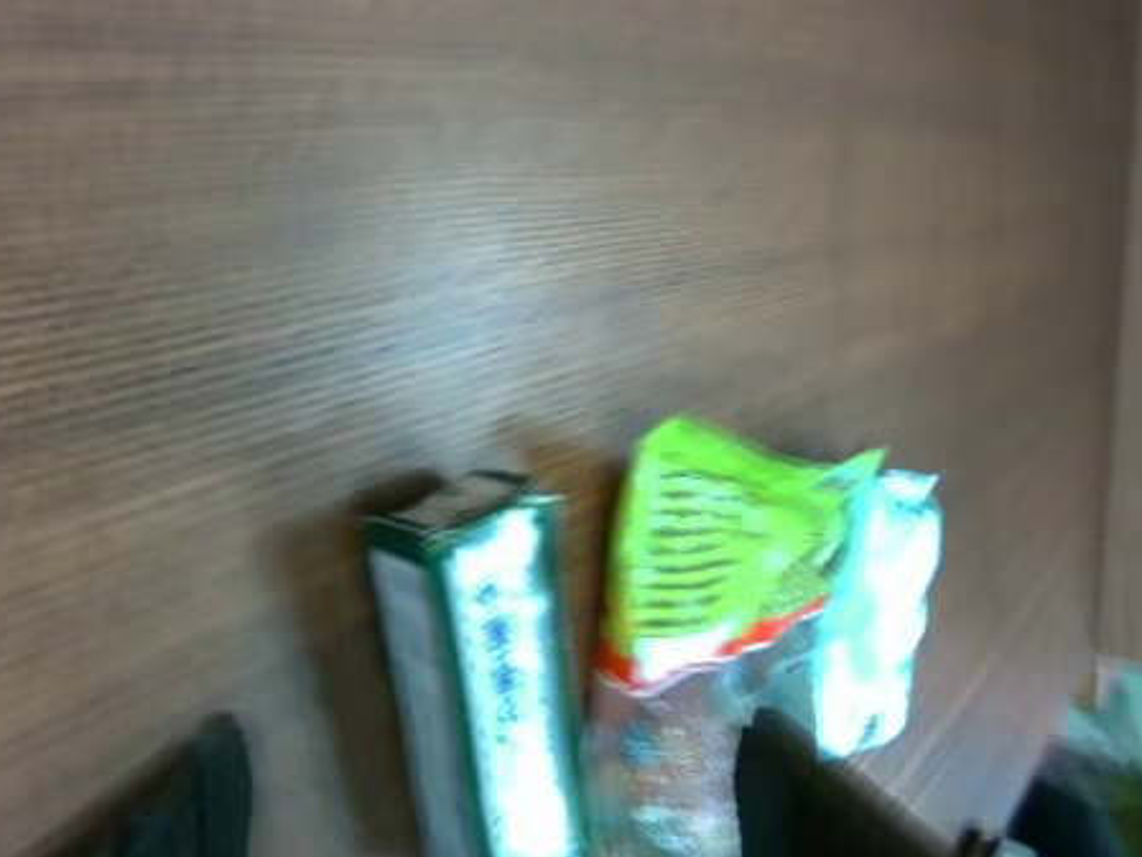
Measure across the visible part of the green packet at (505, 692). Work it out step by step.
True span ≈ 3.9 cm
Opposite edges: (398, 700), (573, 688)
Span in pixels = √((573 − 398)² + (700 − 688)²) = 175 px
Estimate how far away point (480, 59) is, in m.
0.188
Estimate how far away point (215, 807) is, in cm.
7.6
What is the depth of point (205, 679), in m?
0.155
